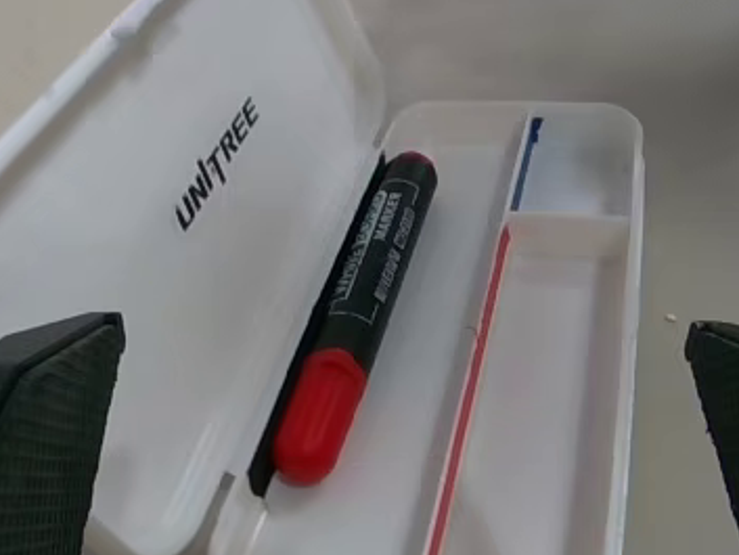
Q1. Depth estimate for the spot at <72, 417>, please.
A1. Estimated at 3.3 in.

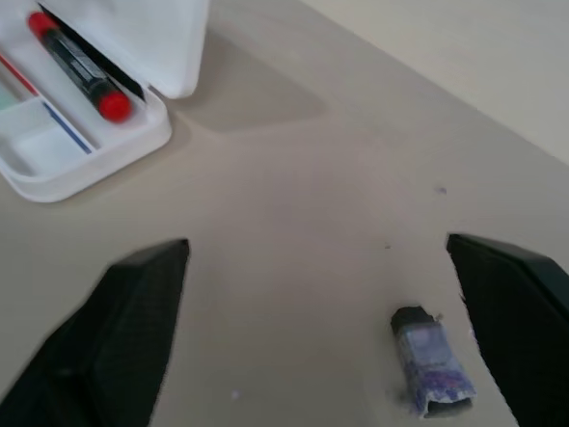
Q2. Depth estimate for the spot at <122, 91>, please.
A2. Estimated at 9.8 in.

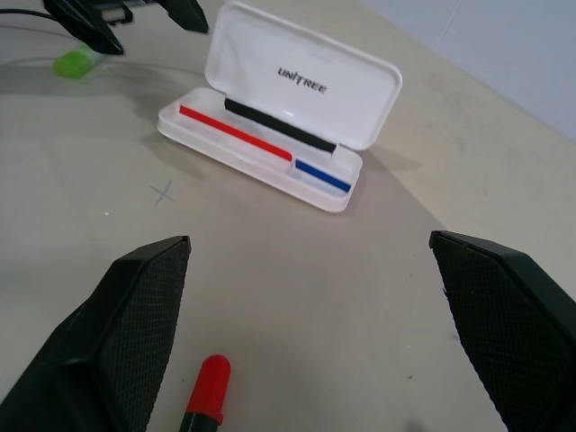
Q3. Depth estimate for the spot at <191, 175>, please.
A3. Estimated at 12.8 in.

